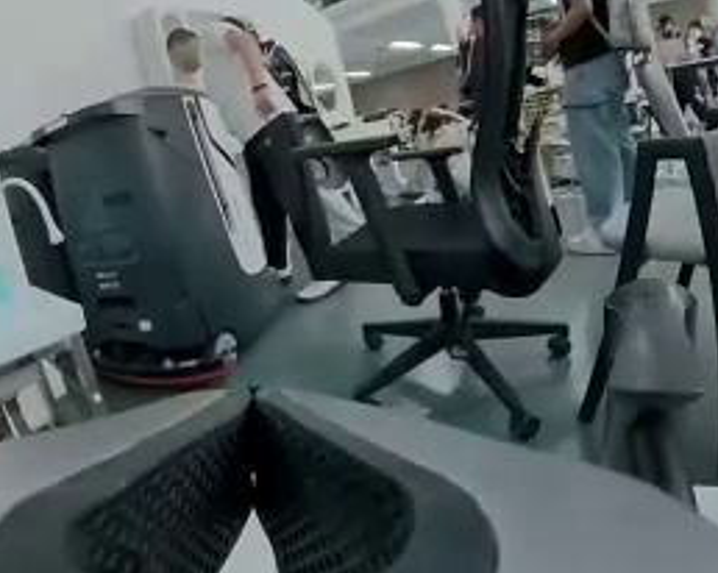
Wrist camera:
closest between the spot at pixel (x=104, y=318) and the spot at pixel (x=427, y=357): spot at pixel (x=427, y=357)
the spot at pixel (x=610, y=90) z distance from camera (cm): 149
Distance (the spot at pixel (x=610, y=90), the spot at pixel (x=93, y=37)) (cm): 275
